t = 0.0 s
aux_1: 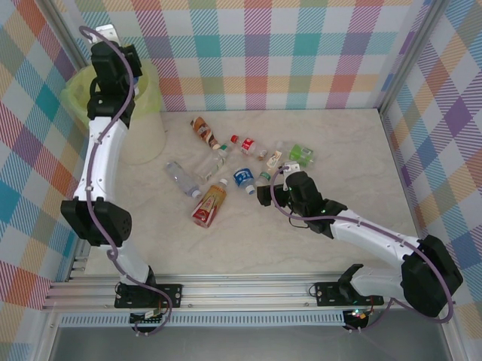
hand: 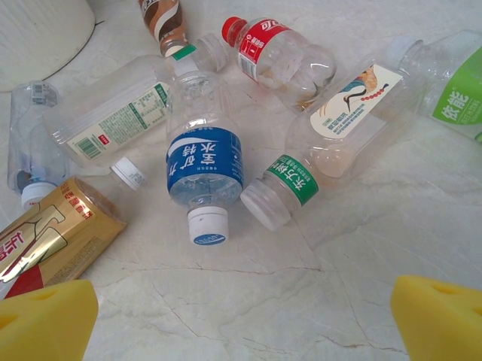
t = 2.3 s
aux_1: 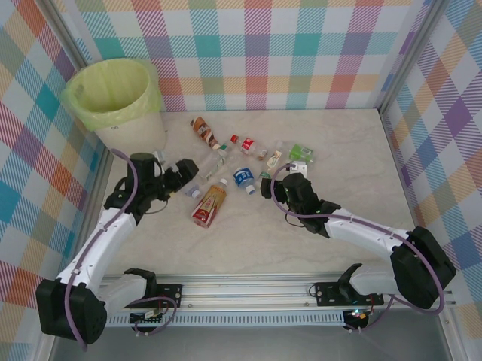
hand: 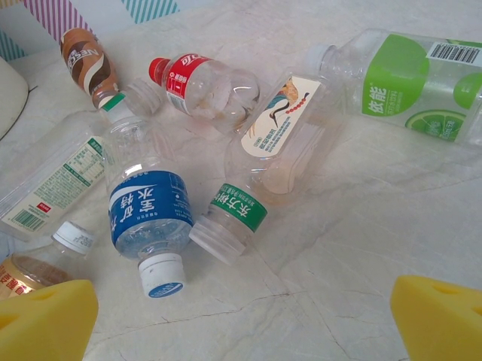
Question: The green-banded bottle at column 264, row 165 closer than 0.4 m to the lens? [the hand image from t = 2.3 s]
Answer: yes

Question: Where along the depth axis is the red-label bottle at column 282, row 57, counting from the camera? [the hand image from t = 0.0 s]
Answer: ~0.268 m

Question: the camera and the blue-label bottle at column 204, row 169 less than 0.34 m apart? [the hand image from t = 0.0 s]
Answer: yes

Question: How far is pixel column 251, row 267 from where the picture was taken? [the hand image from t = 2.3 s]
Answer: ~0.230 m

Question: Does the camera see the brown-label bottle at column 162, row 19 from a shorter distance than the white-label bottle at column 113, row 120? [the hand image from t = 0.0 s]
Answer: no

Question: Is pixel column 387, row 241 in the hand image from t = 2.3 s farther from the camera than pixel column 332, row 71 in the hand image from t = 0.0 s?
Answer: no

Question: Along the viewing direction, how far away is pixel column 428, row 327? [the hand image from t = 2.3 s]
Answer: ~0.076 m

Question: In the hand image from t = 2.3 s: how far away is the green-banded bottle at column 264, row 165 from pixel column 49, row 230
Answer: ~0.256 m

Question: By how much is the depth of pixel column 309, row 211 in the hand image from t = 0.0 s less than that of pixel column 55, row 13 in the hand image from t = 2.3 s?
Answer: 0.264 m

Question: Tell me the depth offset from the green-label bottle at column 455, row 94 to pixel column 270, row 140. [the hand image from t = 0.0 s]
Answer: ~0.075 m

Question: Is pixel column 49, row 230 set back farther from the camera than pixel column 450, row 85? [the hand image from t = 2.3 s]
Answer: yes

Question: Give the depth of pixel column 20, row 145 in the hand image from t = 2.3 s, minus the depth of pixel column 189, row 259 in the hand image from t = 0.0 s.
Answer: 0.166 m

